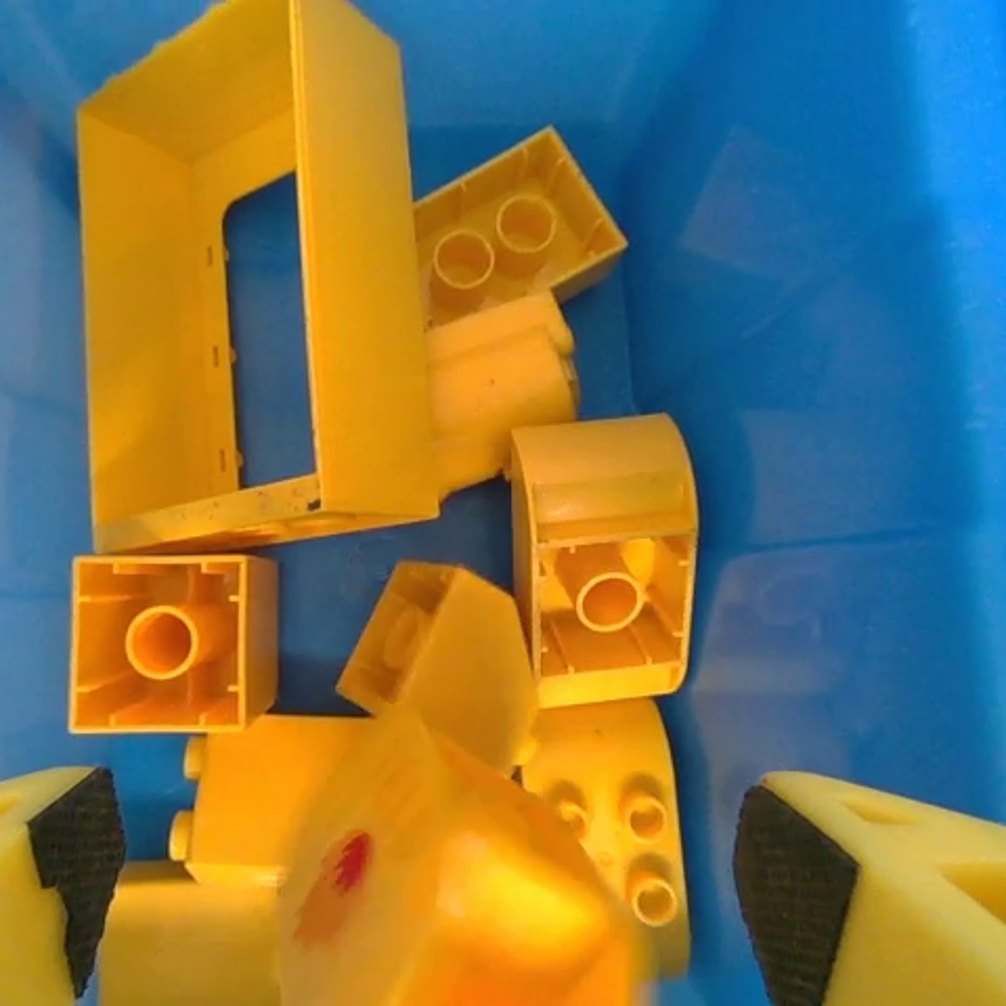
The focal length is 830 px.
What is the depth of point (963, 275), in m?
0.09
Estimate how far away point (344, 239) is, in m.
0.14
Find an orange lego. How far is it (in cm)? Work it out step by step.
Location: (172, 650)
Endpoints: (172, 558), (172, 730)
Span in the image = 730 − 558 = 172 px
Real span ≈ 3.2 cm
Depth = focal length × real span / span in the image = 830 × 3.2 / 172 = 15.4 cm
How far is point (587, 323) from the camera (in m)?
0.20
